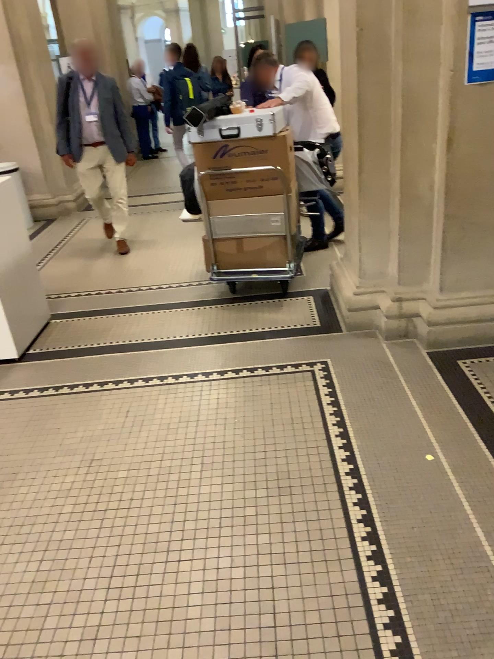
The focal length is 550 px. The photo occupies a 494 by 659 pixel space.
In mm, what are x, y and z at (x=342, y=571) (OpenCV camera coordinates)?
(301, 778, 1750)

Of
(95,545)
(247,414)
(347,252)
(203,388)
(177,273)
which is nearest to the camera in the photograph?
(95,545)

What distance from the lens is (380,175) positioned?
9.53ft

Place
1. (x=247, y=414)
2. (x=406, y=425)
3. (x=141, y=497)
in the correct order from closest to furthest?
(x=141, y=497) < (x=406, y=425) < (x=247, y=414)

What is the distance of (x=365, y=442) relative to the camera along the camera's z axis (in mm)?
2322

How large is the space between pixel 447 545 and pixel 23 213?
3044 millimetres

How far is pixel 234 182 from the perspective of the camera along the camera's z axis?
3498 mm

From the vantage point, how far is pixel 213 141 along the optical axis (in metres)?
3.42

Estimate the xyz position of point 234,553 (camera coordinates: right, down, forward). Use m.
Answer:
(-0.05, 0.77, 1.86)

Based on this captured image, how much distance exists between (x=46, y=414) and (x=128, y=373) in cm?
50

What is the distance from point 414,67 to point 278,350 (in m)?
1.60

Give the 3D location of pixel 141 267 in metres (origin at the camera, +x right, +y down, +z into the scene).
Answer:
(-0.92, -0.51, 4.71)

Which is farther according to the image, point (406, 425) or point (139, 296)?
point (139, 296)

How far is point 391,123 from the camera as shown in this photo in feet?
9.10

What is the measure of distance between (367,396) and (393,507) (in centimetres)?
73

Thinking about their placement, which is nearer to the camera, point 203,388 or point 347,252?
point 203,388

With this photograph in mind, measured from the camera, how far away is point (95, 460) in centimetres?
239

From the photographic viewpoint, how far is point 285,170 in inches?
136

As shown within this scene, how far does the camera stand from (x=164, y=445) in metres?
2.45

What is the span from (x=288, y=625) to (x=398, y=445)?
36.7 inches

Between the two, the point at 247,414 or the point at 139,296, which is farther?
the point at 139,296

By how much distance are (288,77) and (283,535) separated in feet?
10.4

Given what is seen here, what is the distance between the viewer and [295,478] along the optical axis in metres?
2.17
